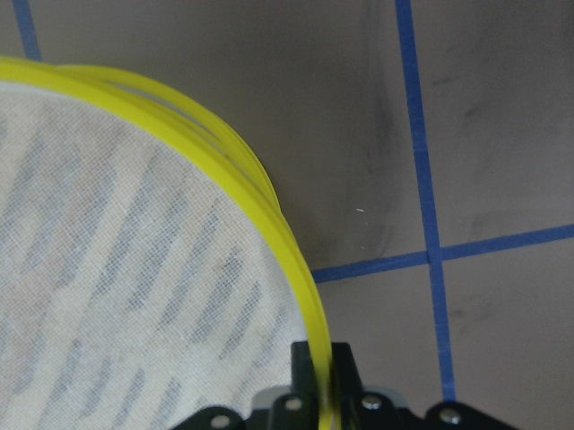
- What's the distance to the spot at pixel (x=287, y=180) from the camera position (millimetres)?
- About 284 millimetres
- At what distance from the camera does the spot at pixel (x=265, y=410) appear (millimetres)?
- About 118 millimetres
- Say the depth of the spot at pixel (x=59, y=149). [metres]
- About 0.150 metres
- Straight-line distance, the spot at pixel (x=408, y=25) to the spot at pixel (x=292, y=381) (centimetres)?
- About 23.8 centimetres
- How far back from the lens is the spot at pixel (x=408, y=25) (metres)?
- About 0.271 metres
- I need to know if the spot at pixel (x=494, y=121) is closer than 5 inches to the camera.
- No
